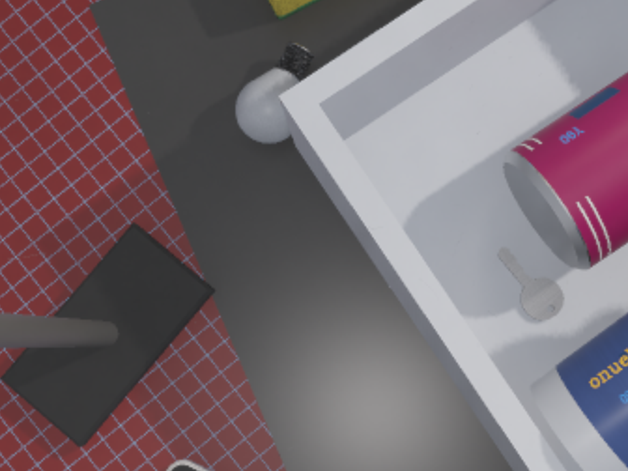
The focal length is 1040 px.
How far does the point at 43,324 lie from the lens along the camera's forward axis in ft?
1.439

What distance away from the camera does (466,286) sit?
0.573m

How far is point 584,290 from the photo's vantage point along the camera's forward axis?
22.44 inches

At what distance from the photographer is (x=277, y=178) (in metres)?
0.588

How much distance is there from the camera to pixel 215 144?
59.1cm

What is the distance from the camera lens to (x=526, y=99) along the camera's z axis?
582 millimetres

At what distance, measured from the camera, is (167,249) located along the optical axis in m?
0.582

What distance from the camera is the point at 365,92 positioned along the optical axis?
0.505m

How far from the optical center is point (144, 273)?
0.570 meters
